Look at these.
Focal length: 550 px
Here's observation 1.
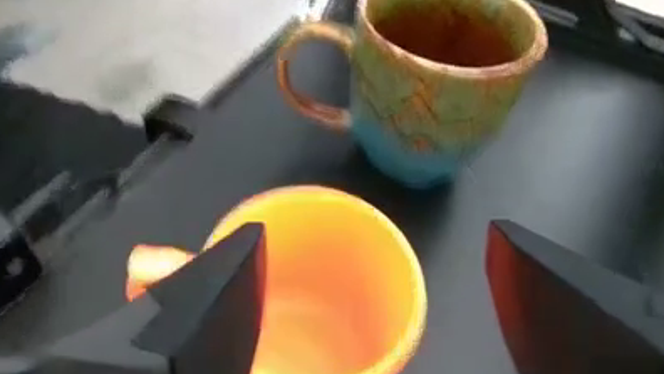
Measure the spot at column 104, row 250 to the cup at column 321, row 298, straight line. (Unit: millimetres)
It's about 131 mm.
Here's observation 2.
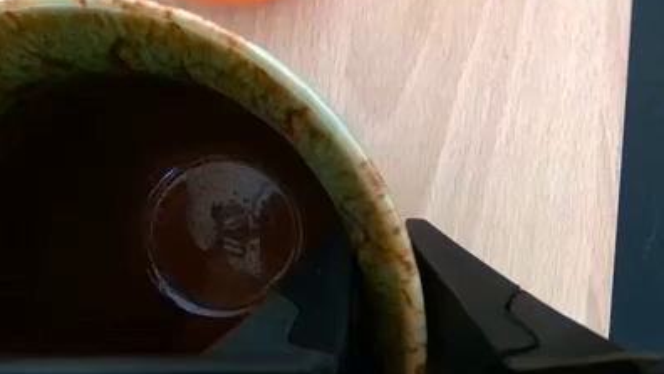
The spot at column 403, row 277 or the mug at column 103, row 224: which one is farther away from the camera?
The mug at column 103, row 224 is farther.
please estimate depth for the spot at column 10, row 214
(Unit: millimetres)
Depth: 125 mm.
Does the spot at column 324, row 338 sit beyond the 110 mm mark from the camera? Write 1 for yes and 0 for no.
0
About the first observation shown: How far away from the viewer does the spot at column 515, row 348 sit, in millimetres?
It's roughly 95 mm from the lens.
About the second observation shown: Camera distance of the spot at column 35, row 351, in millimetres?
Roughly 128 mm from the viewpoint.
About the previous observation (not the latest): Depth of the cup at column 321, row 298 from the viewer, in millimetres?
I'd say 280 mm.
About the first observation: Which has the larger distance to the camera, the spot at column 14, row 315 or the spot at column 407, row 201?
It would be the spot at column 407, row 201.
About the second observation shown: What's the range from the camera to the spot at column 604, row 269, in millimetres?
It's 221 mm away.
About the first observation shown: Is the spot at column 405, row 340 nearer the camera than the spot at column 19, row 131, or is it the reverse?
The spot at column 405, row 340, by the look of it.
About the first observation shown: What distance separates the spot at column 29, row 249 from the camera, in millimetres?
I'd estimate 275 mm.
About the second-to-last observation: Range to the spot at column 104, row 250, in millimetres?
311 mm.
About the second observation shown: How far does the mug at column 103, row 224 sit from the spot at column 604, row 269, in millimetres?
roughly 189 mm
